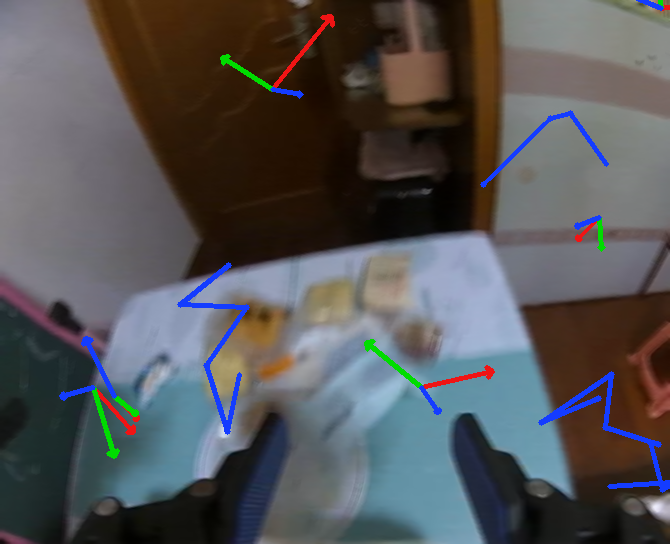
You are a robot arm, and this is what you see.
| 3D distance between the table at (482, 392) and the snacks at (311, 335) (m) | 0.202 |
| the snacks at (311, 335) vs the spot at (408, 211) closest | snacks at (311, 335) |
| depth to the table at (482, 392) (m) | 0.319 |
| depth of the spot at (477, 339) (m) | 0.364 |
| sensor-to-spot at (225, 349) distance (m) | 0.404 |
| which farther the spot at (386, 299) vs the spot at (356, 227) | spot at (356, 227) |
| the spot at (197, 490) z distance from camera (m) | 0.069 |
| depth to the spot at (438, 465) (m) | 0.278 |
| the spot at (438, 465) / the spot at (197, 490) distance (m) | 0.278 |
